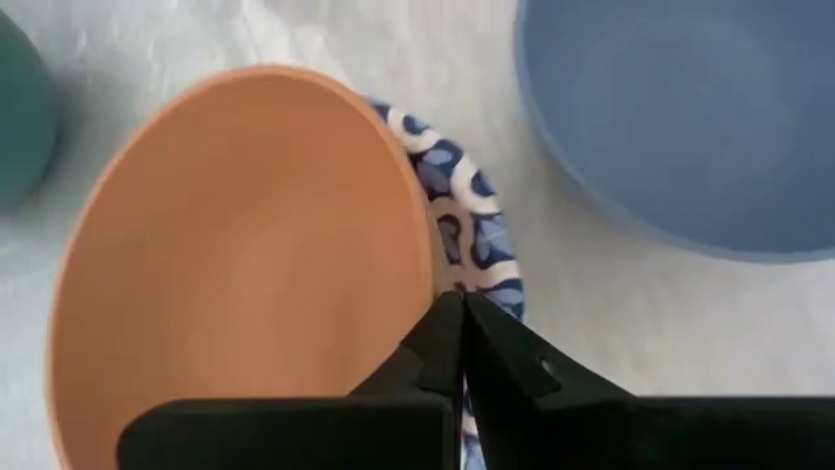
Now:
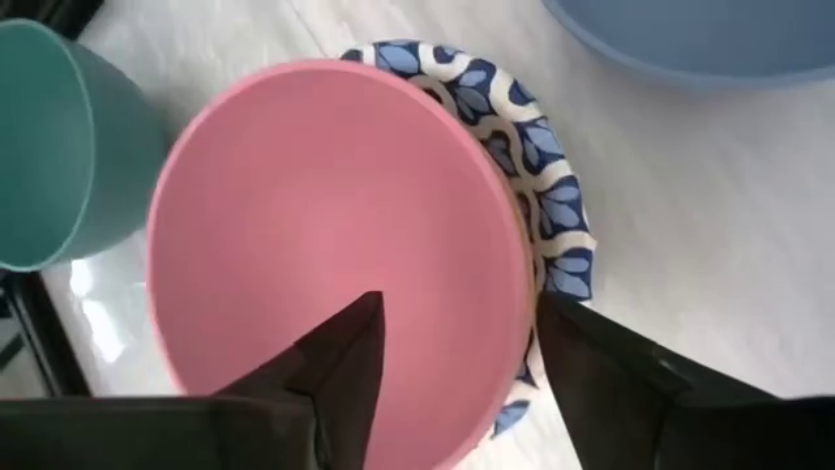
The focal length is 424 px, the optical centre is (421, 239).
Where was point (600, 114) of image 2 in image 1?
[544, 221]
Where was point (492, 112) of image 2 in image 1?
[450, 196]
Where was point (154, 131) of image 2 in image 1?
[48, 114]
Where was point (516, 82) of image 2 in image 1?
[479, 174]
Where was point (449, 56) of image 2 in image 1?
[418, 130]
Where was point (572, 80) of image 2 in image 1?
[523, 182]
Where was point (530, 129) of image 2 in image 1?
[485, 223]
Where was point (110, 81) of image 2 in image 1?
[3, 42]
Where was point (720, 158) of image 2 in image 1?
[644, 288]
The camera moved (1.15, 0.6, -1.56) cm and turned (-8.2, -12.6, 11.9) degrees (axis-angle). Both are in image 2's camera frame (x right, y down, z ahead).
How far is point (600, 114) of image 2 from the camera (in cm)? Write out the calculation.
Match in image 1: (544, 221)
Lens distortion: small
Without the rotation = (544, 221) rotated by (8.2, 12.6, -11.9) degrees = (643, 116)
Disparity in x = 643 − 600 = 43 px
Pixels from centre = 643 − 421 = 222 px
Depth = (focal length × move right − pixels from centre × move ahead) / disparity = (424 × 1.15 − 222 × (-1.56)) / 43 = (487.6 − (-346.32)) / 43 = 833.92 / 43 = 19.4 cm
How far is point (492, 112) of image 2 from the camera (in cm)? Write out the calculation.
Match in image 1: (450, 196)
Lens distortion: small
Without the rotation = (450, 196) rotated by (8.2, 12.6, -11.9) degrees = (531, 115)
Disparity in x = 531 − 492 = 39 px
Pixels from centre = 531 − 421 = 110 px
Depth = (focal length × move right − pixels from centre × move ahead) / disparity = (424 × 1.15 − 110 × (-1.56)) / 39 = (487.6 − (-171.6)) / 39 = 659.2 / 39 = 16.9 cm
